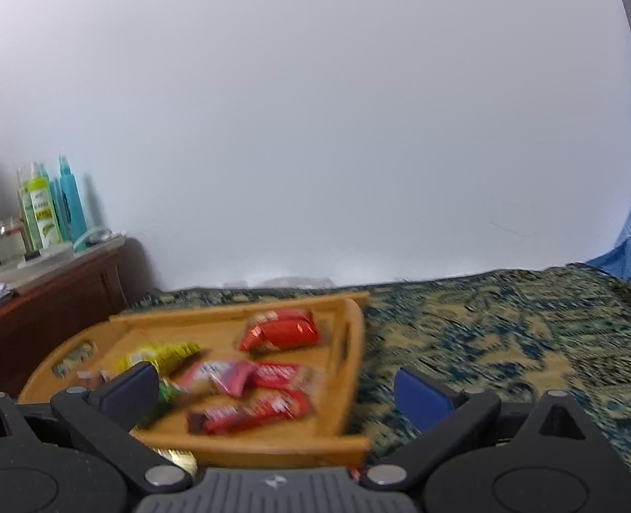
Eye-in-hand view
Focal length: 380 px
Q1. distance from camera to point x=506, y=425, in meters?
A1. ~0.080 m

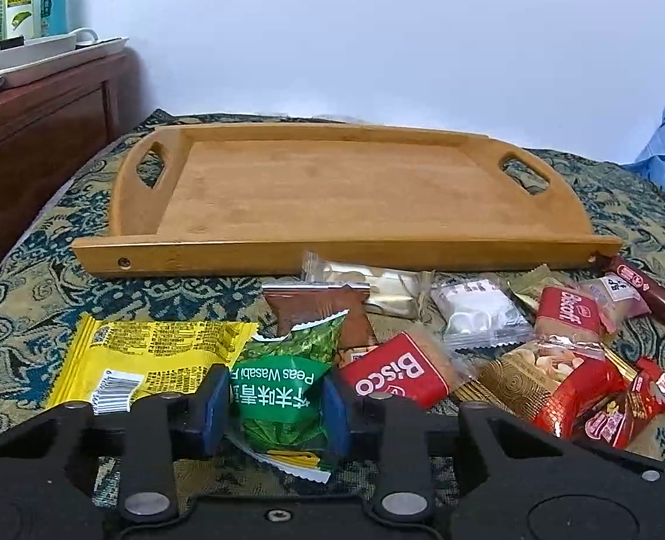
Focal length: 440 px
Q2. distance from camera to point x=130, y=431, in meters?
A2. ~0.078 m

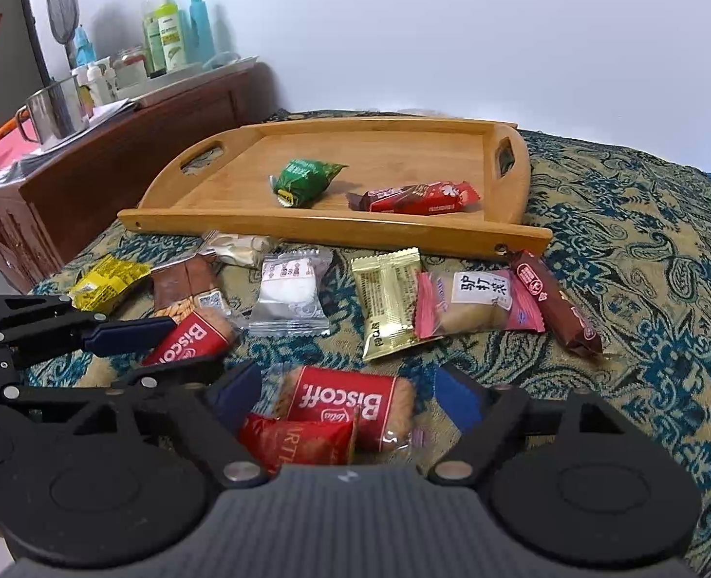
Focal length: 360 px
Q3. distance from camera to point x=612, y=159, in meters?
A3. ~0.367 m

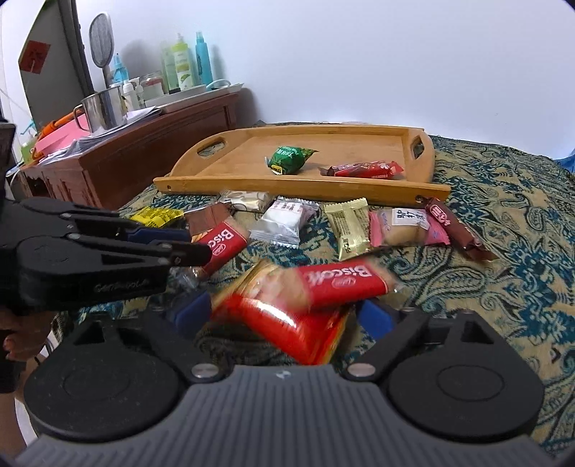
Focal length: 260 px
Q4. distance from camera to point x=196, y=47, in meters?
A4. ~0.627 m

